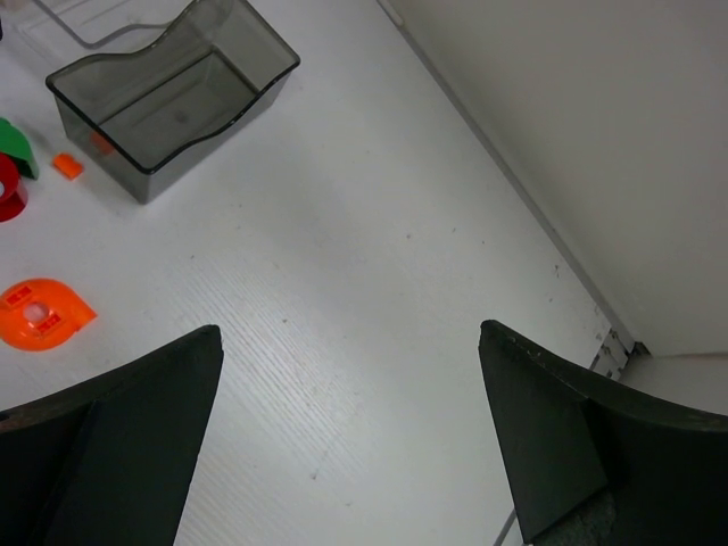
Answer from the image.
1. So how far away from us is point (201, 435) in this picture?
0.129 m.
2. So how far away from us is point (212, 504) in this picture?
0.310 m.
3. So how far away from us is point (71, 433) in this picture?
0.074 m.
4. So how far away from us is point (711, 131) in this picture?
0.399 m.
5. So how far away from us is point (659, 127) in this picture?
0.424 m.
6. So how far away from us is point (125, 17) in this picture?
0.363 m.
